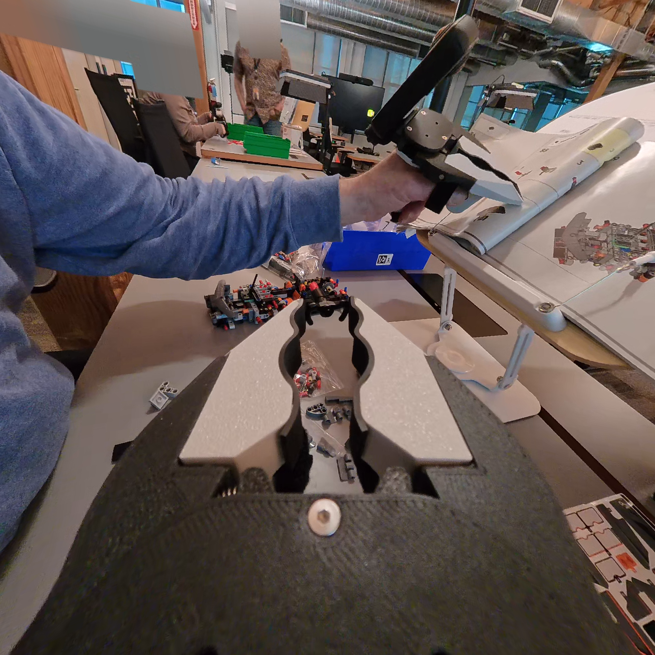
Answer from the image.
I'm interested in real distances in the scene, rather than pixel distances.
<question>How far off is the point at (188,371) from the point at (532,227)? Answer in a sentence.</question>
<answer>The point at (532,227) and the point at (188,371) are 45.5 cm apart.</answer>
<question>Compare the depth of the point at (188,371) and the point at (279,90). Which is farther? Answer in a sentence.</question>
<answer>Of the point at (188,371) and the point at (279,90), the camera is farther from the point at (279,90).</answer>
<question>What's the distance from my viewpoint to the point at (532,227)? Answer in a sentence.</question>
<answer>From where the picture was taken, the point at (532,227) is about 31.4 cm away.</answer>
